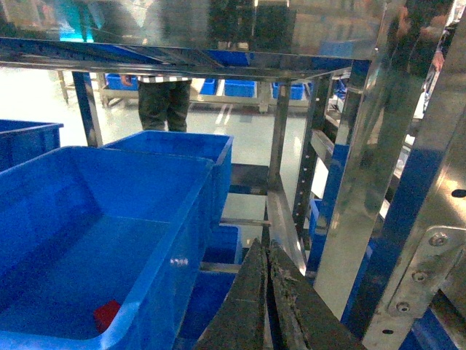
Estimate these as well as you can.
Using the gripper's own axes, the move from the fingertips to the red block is 19.4 cm to the left, 28.8 cm down and 17.3 cm forward.
